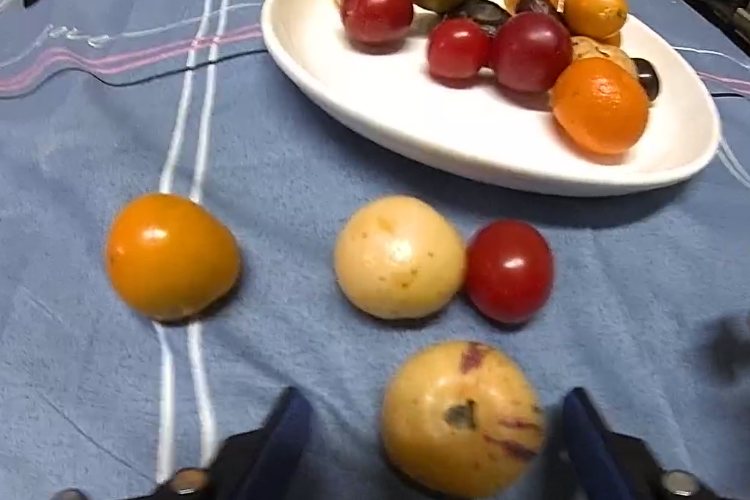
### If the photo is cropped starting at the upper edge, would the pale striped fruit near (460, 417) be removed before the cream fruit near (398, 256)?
no

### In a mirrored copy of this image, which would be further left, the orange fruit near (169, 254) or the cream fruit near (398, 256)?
the cream fruit

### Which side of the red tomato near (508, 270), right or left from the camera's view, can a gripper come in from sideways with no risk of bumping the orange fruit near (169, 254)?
right

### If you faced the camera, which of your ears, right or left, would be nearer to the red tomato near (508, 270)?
left

